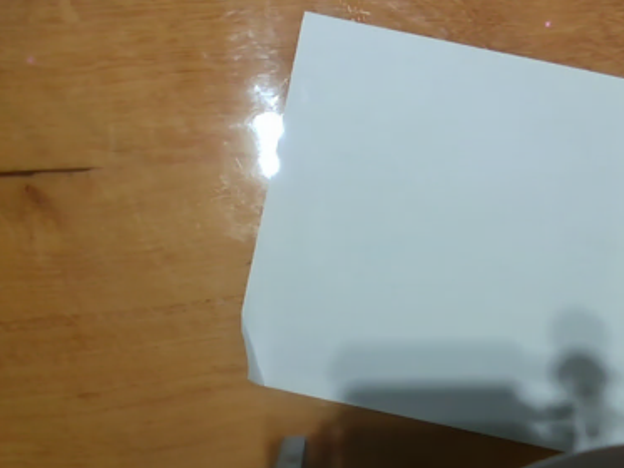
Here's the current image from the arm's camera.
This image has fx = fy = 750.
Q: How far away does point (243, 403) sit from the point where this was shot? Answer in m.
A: It's about 0.43m away.
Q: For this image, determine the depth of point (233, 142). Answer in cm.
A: Approximately 43cm.
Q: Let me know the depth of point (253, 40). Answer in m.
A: Close to 0.43m.
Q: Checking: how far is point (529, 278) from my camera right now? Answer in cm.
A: 42cm, roughly.
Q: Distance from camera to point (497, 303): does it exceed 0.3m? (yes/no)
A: yes
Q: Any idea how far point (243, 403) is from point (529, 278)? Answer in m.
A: ~0.18m
